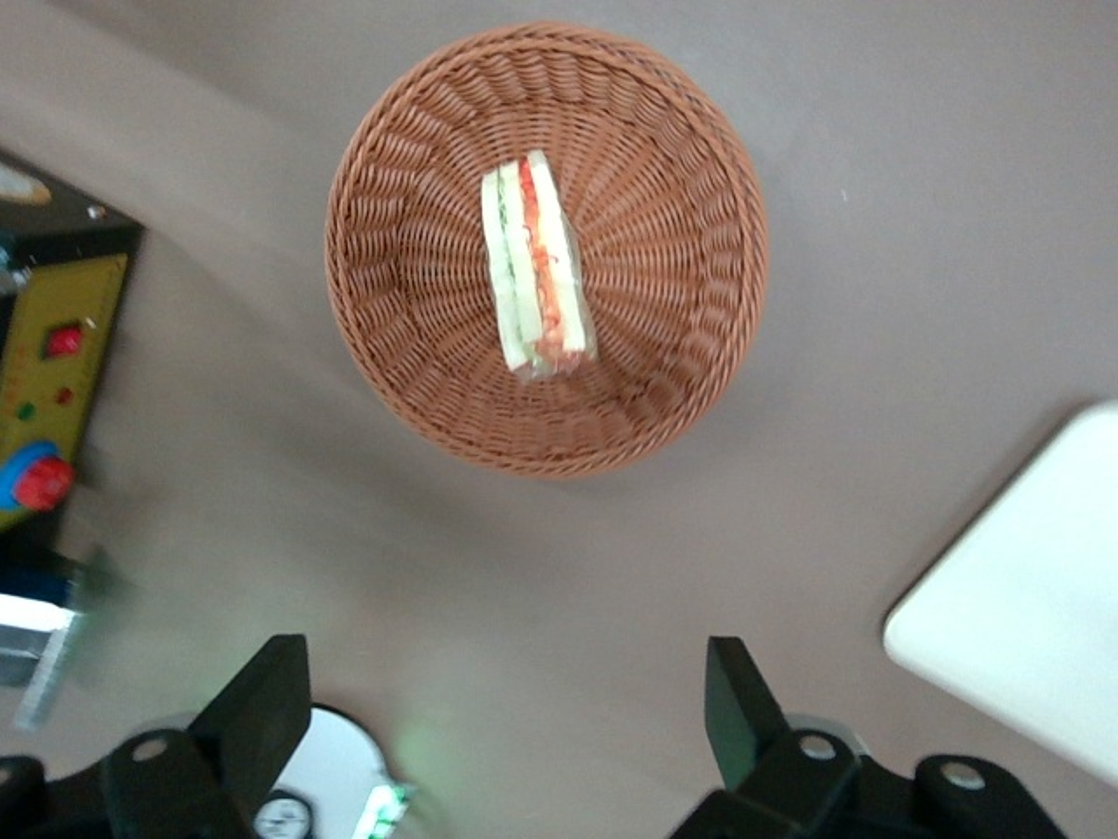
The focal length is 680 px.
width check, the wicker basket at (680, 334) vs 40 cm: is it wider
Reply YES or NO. NO
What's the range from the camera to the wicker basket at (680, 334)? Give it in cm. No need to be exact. Its depth is about 50 cm.
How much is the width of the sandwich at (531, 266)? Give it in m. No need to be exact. About 0.05 m.
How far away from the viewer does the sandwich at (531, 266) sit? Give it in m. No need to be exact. Close to 0.41 m.
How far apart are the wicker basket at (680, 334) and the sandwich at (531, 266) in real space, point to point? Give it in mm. Best guess: 141 mm.
